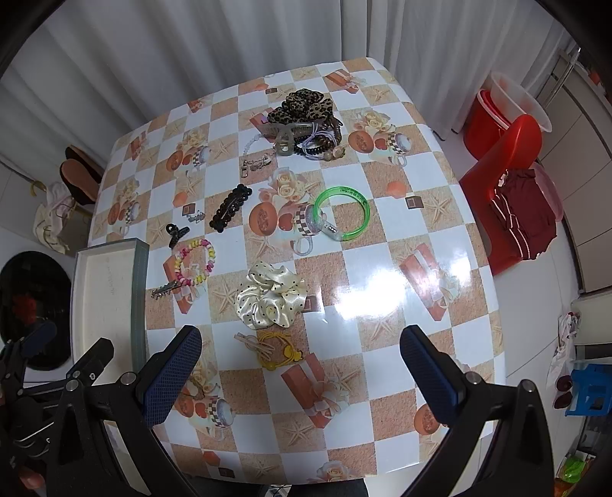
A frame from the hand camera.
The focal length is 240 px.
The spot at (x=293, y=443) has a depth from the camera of 0.249 meters.
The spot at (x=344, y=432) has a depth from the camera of 0.246 meters.
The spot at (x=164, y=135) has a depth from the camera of 0.427 meters.
